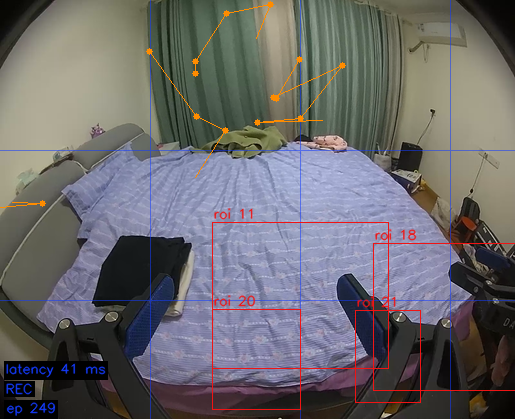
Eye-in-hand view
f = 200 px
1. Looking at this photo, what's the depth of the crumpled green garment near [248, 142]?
140.9 cm
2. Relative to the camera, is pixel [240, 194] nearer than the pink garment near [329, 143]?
Yes
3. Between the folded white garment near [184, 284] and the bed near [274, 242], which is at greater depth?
The bed
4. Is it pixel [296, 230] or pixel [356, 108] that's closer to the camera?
Pixel [296, 230]
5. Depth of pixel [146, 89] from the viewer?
181.0 cm
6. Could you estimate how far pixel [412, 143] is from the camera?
204.1 cm
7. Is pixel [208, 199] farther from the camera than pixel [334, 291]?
Yes
